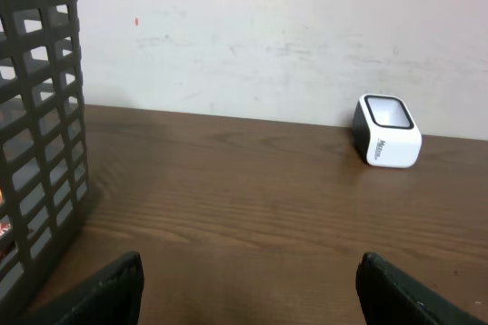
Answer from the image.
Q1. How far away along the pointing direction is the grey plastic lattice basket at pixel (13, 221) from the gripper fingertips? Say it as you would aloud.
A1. nine centimetres

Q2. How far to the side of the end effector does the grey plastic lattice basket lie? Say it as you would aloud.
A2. left by sixteen centimetres

